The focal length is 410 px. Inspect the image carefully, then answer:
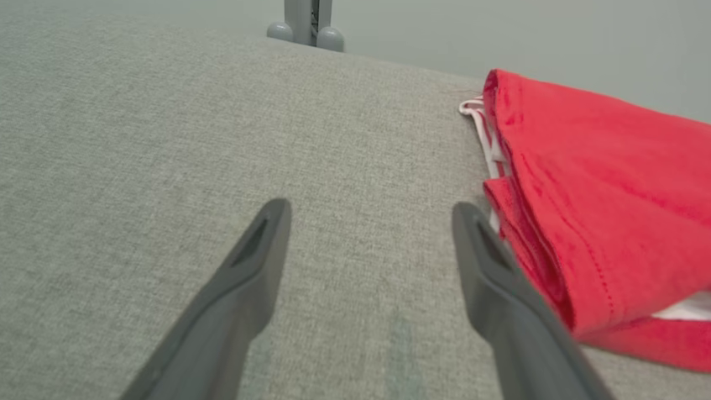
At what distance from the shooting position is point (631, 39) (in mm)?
496

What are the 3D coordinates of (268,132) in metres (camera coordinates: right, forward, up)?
(-0.044, 0.209, 0.035)

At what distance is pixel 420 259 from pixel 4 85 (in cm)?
23.2

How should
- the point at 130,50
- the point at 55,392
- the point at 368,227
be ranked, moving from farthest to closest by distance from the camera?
the point at 130,50 → the point at 368,227 → the point at 55,392

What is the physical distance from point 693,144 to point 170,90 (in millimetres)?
281

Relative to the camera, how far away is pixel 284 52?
0.286 meters

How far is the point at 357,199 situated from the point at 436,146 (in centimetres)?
6.4

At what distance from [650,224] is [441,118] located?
12.8 cm

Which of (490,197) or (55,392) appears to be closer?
(55,392)

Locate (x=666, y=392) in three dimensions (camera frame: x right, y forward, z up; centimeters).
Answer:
(11.0, 13.7, -6.8)

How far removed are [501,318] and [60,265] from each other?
5.77 inches

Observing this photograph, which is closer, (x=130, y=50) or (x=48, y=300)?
(x=48, y=300)

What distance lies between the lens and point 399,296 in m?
0.151

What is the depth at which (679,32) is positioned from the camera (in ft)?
1.562

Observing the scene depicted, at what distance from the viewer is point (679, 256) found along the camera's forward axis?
0.131 m

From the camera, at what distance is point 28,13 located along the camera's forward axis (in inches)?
11.42

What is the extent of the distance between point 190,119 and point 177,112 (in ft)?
0.035

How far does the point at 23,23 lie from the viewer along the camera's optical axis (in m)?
0.277

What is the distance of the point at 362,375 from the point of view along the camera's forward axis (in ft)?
0.429

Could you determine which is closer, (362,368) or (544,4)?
(362,368)

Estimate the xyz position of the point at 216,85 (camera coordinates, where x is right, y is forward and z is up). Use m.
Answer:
(-0.079, 0.237, 0.066)

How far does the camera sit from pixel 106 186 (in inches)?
6.73

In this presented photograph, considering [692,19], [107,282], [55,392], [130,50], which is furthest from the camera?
[692,19]
